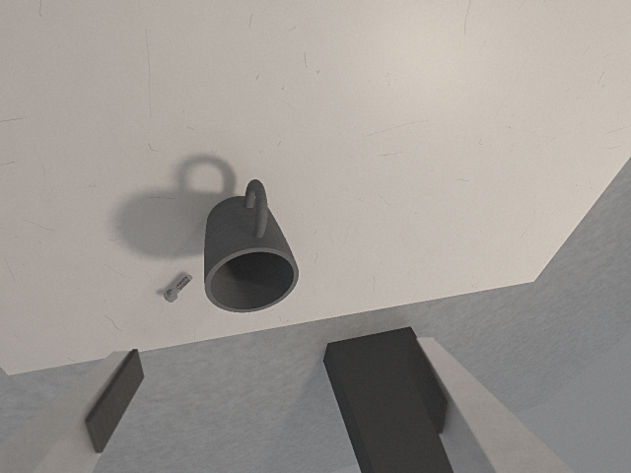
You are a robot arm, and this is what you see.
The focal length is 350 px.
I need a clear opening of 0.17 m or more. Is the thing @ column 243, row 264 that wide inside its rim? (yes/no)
No
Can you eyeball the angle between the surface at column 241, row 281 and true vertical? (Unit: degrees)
4
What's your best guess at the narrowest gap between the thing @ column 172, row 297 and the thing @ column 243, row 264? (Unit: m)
0.05
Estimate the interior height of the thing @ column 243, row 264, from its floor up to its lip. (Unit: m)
0.08
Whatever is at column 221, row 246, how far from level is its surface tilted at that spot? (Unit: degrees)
88
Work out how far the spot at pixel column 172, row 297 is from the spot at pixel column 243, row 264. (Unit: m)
0.10
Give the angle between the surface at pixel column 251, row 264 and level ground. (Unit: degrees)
84
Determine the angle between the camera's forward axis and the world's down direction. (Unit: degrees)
45
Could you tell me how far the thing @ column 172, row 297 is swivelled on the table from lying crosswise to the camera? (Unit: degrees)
42
